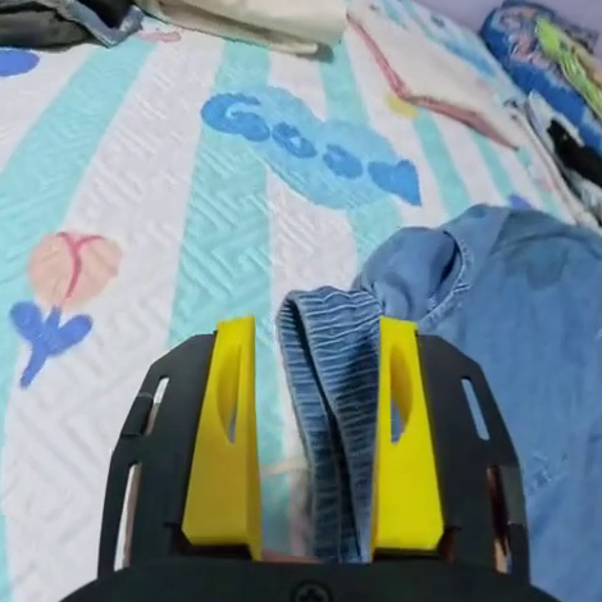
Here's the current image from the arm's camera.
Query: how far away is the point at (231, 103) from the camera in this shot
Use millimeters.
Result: Close to 411 mm.
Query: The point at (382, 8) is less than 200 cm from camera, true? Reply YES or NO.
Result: YES
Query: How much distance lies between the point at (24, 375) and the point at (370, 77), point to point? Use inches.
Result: Approximately 28.0 in.
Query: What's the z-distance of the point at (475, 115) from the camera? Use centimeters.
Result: 68.1 cm, roughly.
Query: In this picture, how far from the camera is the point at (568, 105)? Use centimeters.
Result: About 107.5 cm.
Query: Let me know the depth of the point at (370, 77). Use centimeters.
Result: Estimated at 61.5 cm.
